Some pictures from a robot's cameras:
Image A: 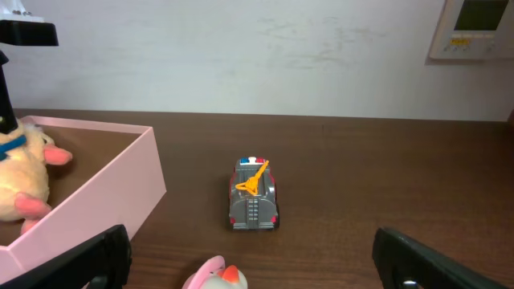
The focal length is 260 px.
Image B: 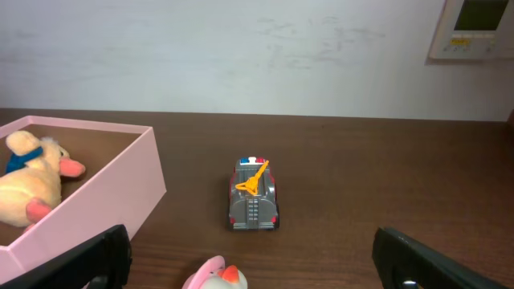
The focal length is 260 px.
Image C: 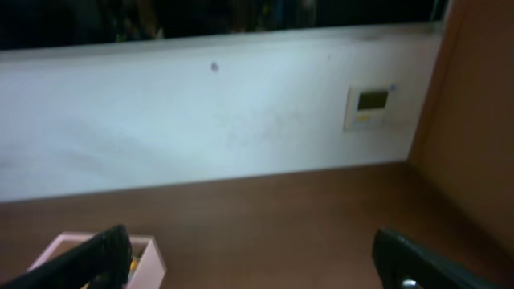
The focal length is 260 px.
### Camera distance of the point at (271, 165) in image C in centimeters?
77.5cm.

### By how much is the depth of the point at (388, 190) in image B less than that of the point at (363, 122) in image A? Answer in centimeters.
21.0cm.

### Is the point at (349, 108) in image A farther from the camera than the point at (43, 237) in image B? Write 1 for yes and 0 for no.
1

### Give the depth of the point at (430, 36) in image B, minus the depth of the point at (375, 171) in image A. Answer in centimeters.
9.5cm.

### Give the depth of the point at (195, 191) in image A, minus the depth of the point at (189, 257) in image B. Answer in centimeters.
9.7cm.

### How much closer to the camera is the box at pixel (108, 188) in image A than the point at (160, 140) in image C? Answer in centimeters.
44.3cm.

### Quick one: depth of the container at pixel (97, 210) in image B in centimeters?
23.9cm.

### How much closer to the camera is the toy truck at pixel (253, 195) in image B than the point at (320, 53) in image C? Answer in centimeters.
34.4cm.

